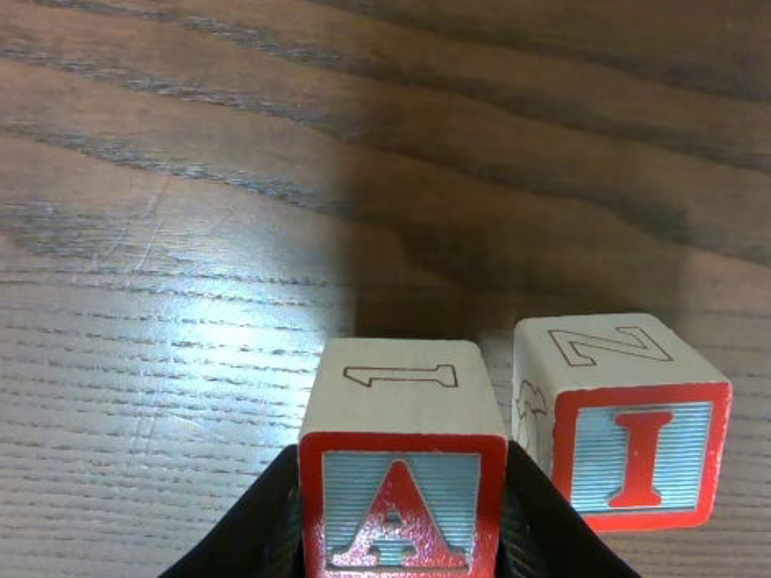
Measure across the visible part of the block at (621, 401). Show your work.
True size ≈ 4.0 cm
Endpoints: (621, 314), (621, 529)
Size in pixels = 529 - 314 = 215 px
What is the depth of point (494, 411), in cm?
8.2
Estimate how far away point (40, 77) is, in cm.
9.8
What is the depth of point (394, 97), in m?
0.100
